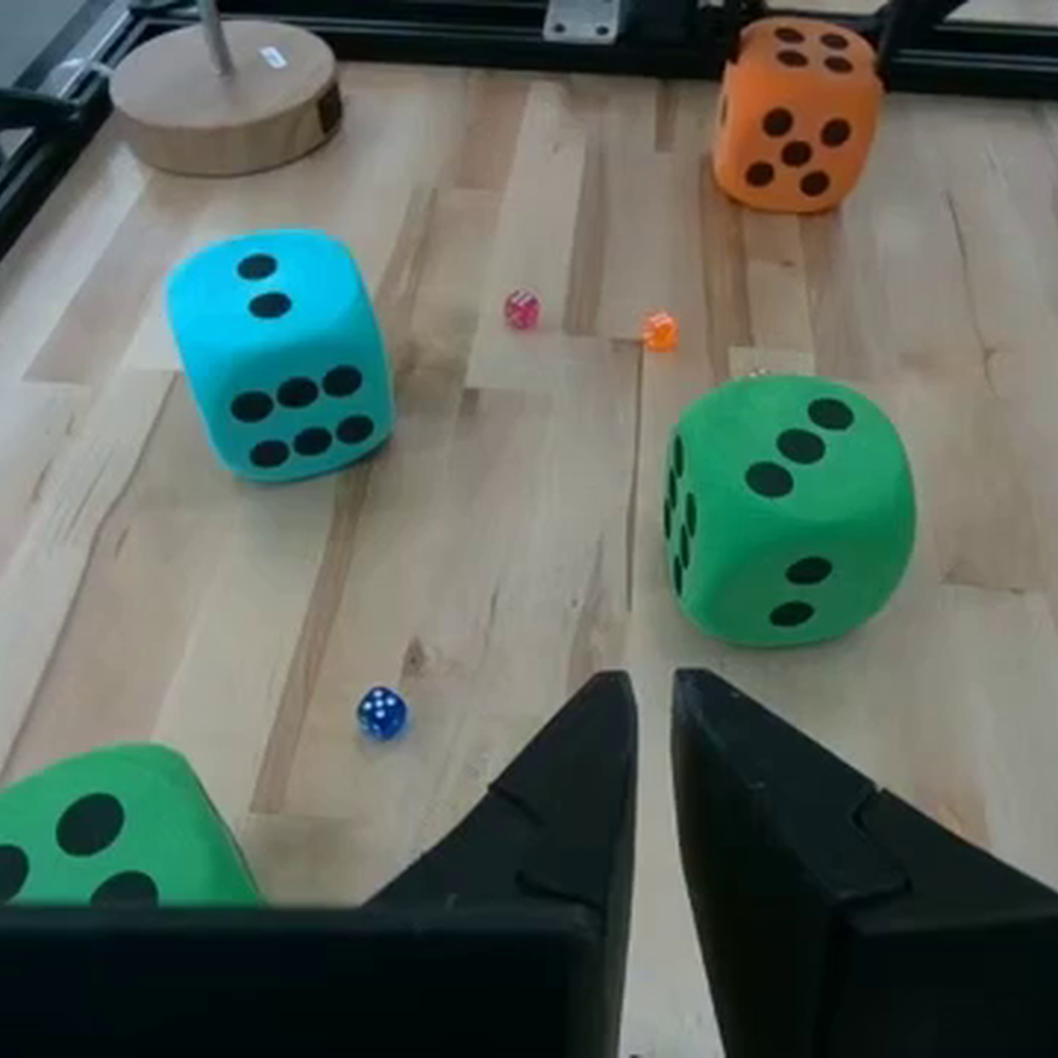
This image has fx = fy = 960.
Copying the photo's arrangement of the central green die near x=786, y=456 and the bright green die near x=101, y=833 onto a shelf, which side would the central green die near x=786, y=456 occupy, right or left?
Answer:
Right.
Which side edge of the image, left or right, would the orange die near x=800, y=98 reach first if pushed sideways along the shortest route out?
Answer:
Right.
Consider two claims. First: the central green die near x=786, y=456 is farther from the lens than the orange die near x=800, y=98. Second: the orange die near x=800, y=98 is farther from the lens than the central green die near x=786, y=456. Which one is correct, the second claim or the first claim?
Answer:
The second claim.
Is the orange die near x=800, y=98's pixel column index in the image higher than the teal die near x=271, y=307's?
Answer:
Yes.
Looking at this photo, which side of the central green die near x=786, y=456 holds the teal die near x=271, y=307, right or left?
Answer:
Left.
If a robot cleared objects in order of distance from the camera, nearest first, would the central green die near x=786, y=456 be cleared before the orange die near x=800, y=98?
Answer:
Yes.
